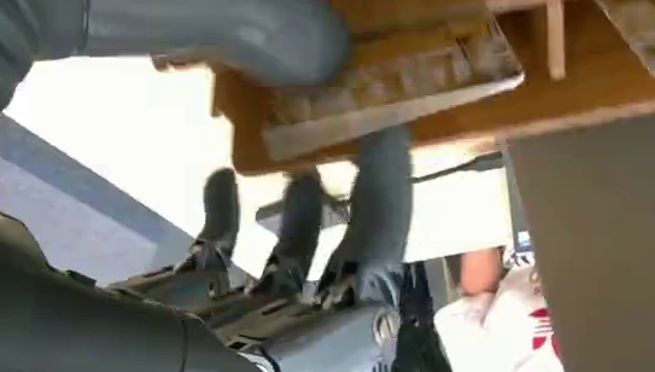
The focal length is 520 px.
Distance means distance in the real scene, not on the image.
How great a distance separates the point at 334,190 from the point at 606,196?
0.709 feet

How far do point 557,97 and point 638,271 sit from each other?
148 mm

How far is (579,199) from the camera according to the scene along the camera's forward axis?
290 millimetres

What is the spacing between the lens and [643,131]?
309 millimetres

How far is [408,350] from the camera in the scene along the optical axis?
6.563ft

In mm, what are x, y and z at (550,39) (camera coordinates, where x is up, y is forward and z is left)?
(42, 148, -64)

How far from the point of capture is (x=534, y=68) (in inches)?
6.20

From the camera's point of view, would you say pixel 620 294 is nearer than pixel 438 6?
No

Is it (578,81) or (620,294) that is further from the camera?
(620,294)

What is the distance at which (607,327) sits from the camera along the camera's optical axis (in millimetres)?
236

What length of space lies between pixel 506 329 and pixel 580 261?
0.589 m

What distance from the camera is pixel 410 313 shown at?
2.104 metres

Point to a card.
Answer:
[386, 88]

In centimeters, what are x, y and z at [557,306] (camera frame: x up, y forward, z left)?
(-6.0, 25.2, -11.5)

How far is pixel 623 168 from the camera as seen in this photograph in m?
0.296

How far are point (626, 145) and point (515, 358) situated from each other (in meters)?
0.557

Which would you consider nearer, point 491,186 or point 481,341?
point 491,186

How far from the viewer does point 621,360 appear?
0.733ft
